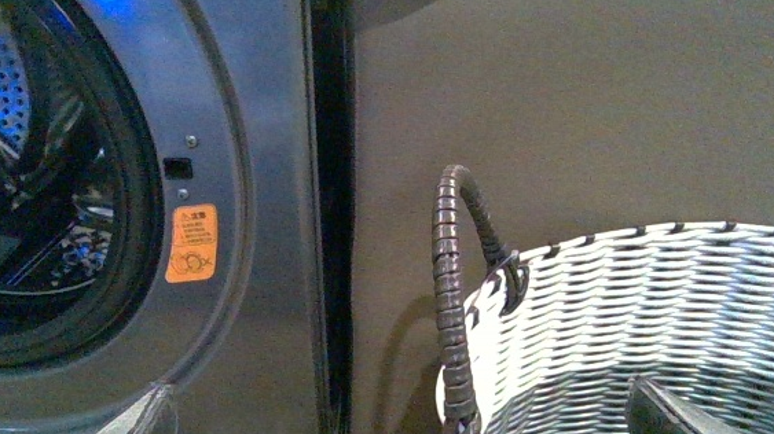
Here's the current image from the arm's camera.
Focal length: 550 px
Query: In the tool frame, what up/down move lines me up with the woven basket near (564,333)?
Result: 158 mm down.
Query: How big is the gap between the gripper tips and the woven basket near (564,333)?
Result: 316 mm.
